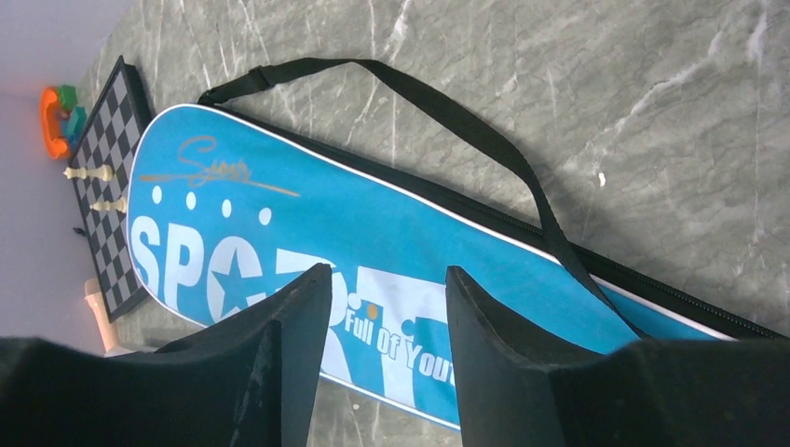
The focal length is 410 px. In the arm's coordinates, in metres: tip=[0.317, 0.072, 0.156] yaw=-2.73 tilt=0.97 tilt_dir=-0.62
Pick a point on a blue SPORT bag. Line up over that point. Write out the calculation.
Blue SPORT bag: pixel (259, 204)
Spot straight below the gripper: (516, 238)
Error right in the image ~ -0.234 m
Error up in the image ~ 0.016 m
Image right, in the arm's axes = (cos(yaw), sin(yaw)) = (cos(-2.73), sin(-2.73)) = (-0.916, -0.400)
Image up, in the arm's axes = (-sin(yaw), cos(yaw)) = (0.400, -0.916)
Move = error right * image right + error up * image up = -0.234 * (-0.916, -0.400) + 0.016 * (0.400, -0.916) = (0.221, 0.079) m
New position = tip + move = (0.317, 0.072) + (0.221, 0.079) = (0.538, 0.151) m
Distance to move = sqrt(0.221**2 + 0.079**2) = 0.235 m
Lined up before the move (within 0.02 m)? 0.235 >= 0.02, so no
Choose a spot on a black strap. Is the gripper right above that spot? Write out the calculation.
Black strap: pixel (431, 101)
Spot straight below the gripper: (516, 238)
Error right in the image ~ -0.074 m
Error up in the image ~ 0.093 m
Image right, in the arm's axes = (cos(yaw), sin(yaw)) = (cos(-2.73), sin(-2.73)) = (-0.916, -0.400)
Image up, in the arm's axes = (-sin(yaw), cos(yaw)) = (0.400, -0.916)
Move = error right * image right + error up * image up = -0.074 * (-0.916, -0.400) + 0.093 * (0.400, -0.916) = (0.105, -0.056) m
New position = tip + move = (0.317, 0.072) + (0.105, -0.056) = (0.422, 0.016) m
Distance to move = sqrt(0.105**2 + (-0.056)**2) = 0.119 m
Lined up (within 0.02 m)? 0.119 >= 0.02, so no
